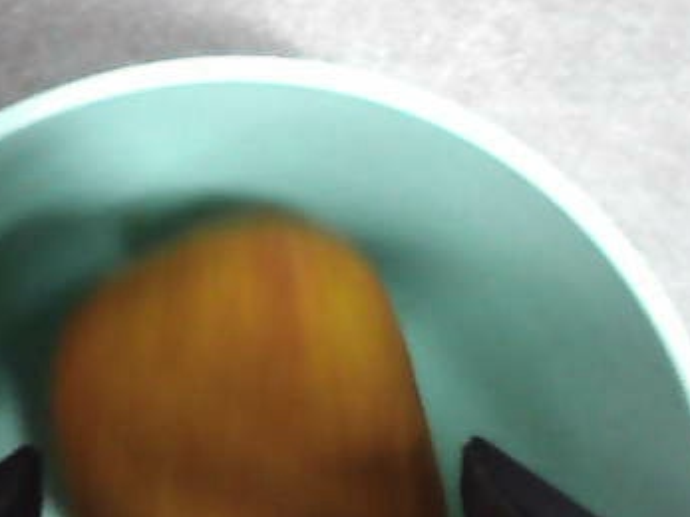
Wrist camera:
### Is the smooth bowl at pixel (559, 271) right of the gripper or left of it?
My answer: right.

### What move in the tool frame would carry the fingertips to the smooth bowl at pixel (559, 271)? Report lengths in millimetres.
Move 39 millimetres right, 27 millimetres up and 6 millimetres forward.

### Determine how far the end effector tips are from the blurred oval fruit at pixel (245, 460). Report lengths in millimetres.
Approximately 16 millimetres.

